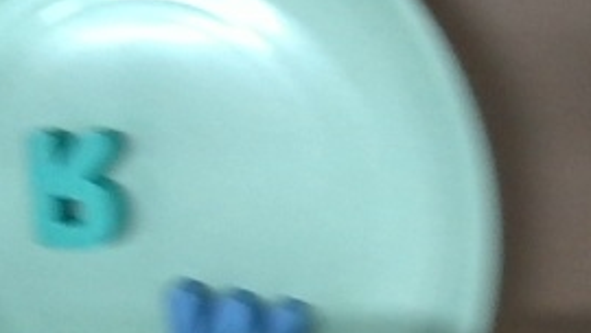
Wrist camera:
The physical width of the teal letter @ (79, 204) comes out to 2.5 centimeters.
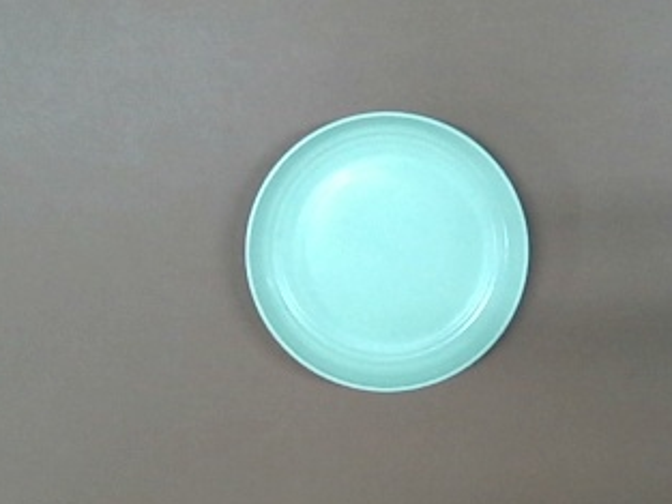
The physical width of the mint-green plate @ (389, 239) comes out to 19.9 centimeters.
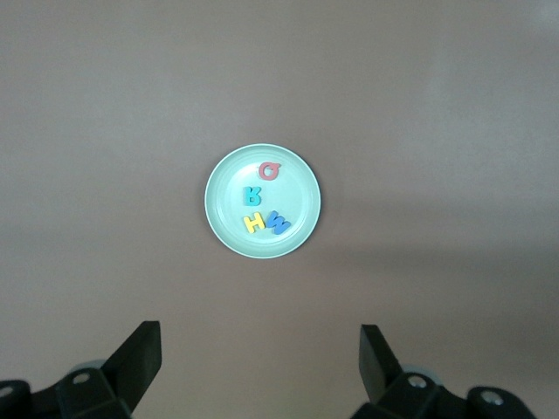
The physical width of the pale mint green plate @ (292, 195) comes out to 19.9 centimeters.
